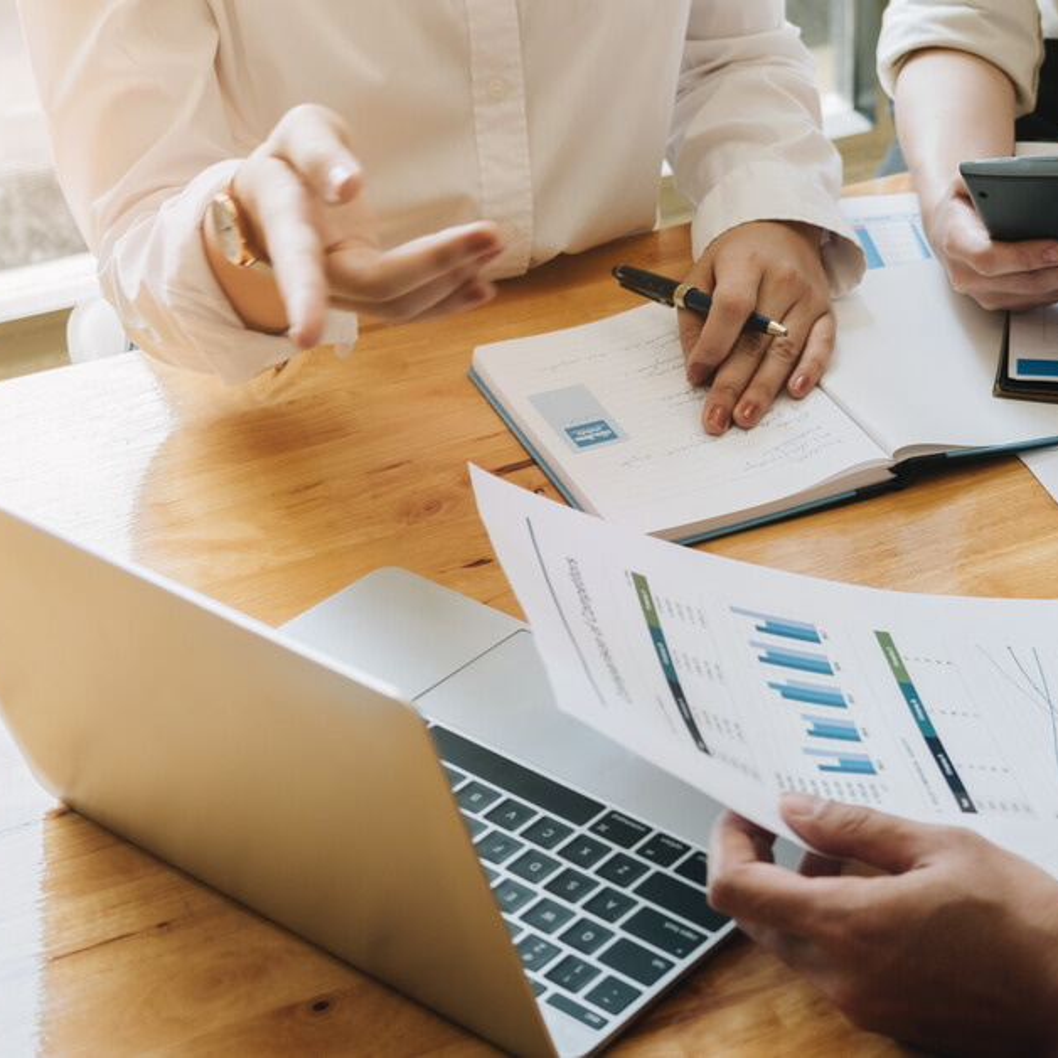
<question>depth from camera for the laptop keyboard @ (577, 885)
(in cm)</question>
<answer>73.6</answer>
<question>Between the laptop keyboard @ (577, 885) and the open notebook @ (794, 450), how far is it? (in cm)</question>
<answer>28.2</answer>
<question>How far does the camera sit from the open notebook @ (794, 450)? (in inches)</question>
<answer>37.2</answer>
